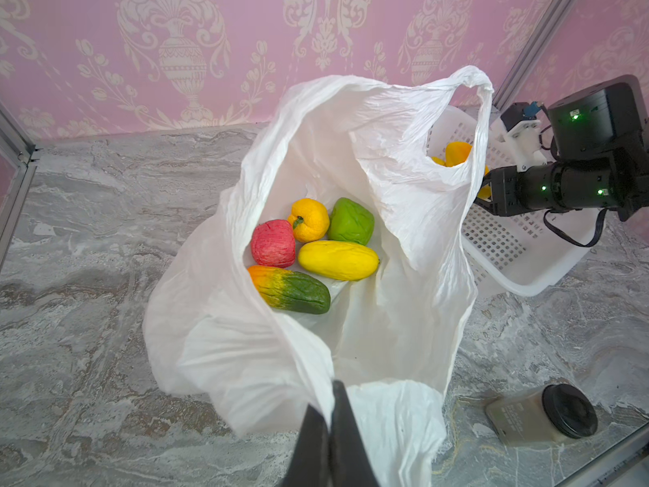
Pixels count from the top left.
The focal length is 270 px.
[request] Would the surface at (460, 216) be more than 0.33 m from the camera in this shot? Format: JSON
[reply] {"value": false}
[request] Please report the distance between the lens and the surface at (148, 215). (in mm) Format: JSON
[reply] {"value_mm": 459}
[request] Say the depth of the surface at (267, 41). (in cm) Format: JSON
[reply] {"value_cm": 53.7}
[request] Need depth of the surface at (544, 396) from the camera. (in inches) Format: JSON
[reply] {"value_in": 10.6}
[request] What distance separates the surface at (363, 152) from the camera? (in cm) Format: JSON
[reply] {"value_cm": 25.6}
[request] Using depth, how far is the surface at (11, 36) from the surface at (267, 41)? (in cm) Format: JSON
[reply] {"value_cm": 39.6}
